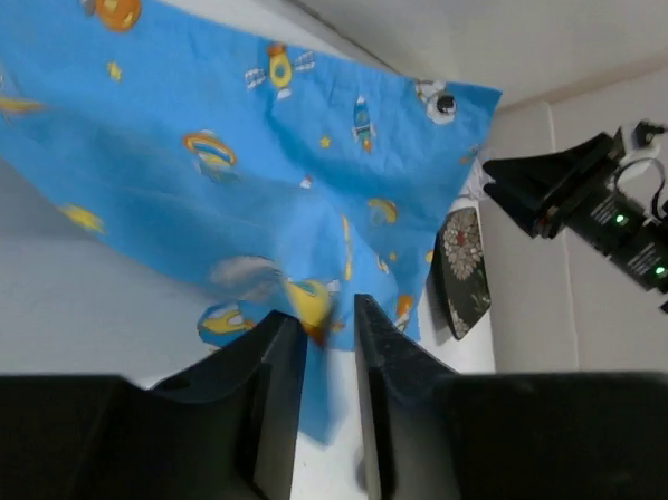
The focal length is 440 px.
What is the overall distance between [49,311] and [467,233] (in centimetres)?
65.2

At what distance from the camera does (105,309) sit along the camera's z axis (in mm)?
275

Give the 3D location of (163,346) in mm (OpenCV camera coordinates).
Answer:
(-117, 67, 303)

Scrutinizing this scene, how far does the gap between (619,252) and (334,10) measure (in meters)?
0.406

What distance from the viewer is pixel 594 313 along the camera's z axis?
813 millimetres

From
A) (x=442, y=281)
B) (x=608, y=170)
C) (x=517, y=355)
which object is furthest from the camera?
(x=517, y=355)

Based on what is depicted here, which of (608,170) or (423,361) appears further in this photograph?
(608,170)

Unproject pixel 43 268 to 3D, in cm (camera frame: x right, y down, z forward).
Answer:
(-16.6, 1.0, 25.1)

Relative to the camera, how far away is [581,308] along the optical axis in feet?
2.708

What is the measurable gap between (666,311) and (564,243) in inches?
18.41

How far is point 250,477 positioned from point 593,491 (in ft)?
0.171

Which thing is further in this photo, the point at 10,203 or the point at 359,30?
the point at 359,30

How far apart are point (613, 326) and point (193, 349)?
787mm

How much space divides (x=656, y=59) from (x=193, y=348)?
870 mm

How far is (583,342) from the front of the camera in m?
0.823

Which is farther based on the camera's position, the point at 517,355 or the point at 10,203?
the point at 517,355

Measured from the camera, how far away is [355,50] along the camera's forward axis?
0.569m

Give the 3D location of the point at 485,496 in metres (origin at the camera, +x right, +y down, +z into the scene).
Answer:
(0.010, 0.016, 0.028)

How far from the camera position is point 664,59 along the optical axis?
72.9 cm

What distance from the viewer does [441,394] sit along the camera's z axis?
0.110 ft

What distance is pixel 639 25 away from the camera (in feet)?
2.009

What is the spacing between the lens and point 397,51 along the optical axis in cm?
62.0

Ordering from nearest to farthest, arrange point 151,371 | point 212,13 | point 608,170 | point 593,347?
point 151,371 < point 212,13 < point 608,170 < point 593,347
